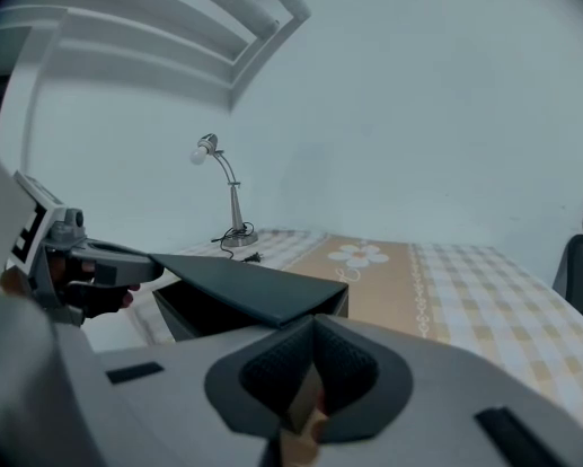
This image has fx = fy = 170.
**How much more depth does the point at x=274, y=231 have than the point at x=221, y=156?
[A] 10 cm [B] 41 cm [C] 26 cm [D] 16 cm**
C

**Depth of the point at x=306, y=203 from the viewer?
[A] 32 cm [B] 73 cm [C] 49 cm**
B

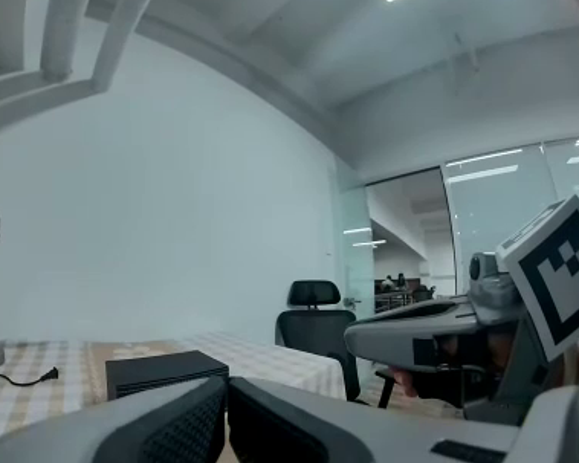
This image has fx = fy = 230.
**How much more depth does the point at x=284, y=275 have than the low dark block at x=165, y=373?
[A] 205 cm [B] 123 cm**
B

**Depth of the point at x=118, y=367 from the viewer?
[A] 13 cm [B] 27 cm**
B

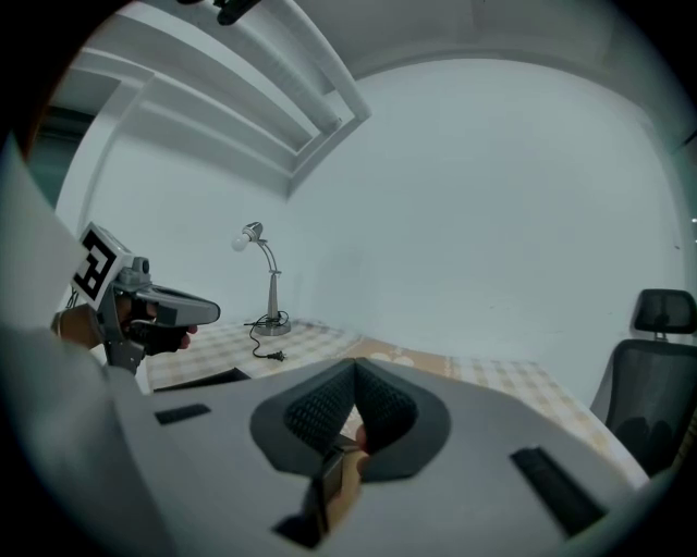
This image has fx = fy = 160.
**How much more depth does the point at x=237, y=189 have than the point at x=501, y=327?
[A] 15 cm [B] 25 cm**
B

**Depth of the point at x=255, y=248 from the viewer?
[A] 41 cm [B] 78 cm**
B

